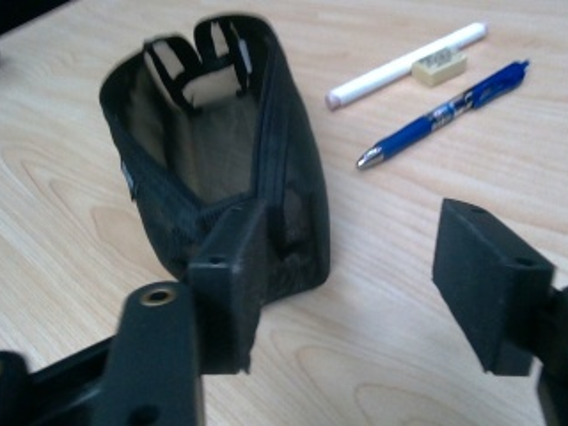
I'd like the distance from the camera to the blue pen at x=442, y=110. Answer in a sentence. The blue pen at x=442, y=110 has a depth from the camera of 24.0 cm.
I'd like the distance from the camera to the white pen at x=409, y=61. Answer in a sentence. The white pen at x=409, y=61 has a depth from the camera of 28.4 cm.
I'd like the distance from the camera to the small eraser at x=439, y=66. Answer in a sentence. The small eraser at x=439, y=66 has a depth from the camera of 27.0 cm.
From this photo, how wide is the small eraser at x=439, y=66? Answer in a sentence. Edge to edge, the small eraser at x=439, y=66 spans 2.2 cm.
